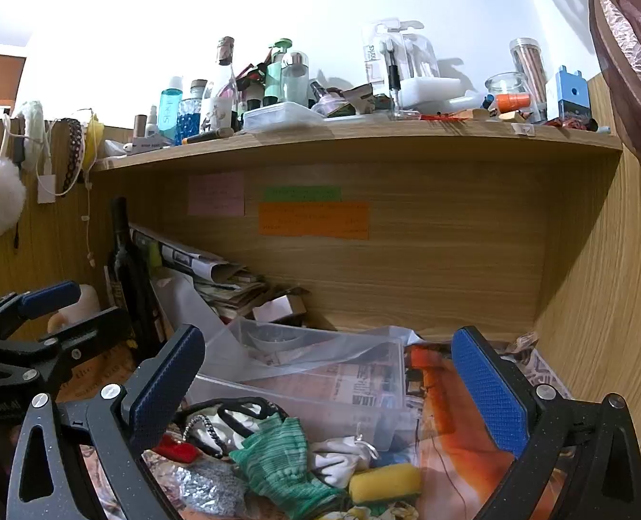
Given 1000 millimetres, is point (302, 350) nearer the camera than that? Return a boolean.
=> True
What's the range from the camera to point (464, 43) in millimeters? Answer in a sentence.
=> As far as I can tell, point (464, 43) is 371 millimetres from the camera.
I want to know how far point (250, 16) is from the camera. Measure in millimeters. Tell me briefly.
=> The z-distance from the camera to point (250, 16) is 470 millimetres.
depth of point (217, 243)
Measure in millimeters. Answer in a sentence.
=> Seen from the camera, point (217, 243) lies at a depth of 585 millimetres.
Give an estimate of the distance between point (302, 350) and point (217, 243). Measure in millimeters. Tell me briefly.
=> The estimated distance from point (217, 243) to point (302, 350) is 286 millimetres.
Estimate the distance from the camera to point (203, 305). Measure in millimeters. Tell me briefly.
=> The z-distance from the camera to point (203, 305) is 461 millimetres.
